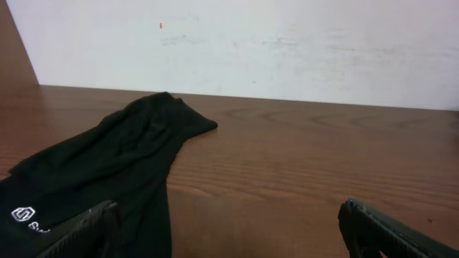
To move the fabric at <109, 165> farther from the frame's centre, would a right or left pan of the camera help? Right.
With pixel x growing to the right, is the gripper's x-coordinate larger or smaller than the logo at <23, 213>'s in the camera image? Larger.
